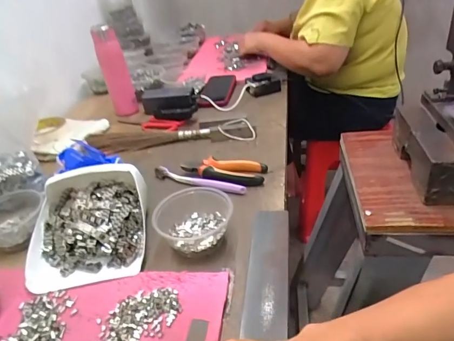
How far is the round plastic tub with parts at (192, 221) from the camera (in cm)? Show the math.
Edge pixels: (151, 216), (231, 215)
True size: about 11.1 cm
Apparent size = sqrt((231 - 151)^2 + (216 - 215)^2) = 80 px
Focal length: about 350 px
Depth = focal length * true size / apparent size = 350 * 11.1 / 80 = 48.6 cm
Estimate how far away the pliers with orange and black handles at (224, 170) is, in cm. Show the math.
Edge pixels: (181, 164), (264, 181)
True size: about 14.8 cm
Apparent size = sqrt((264 - 181)^2 + (181 - 164)^2) = 85 px
Depth = focal length * true size / apparent size = 350 * 14.8 / 85 = 60.9 cm
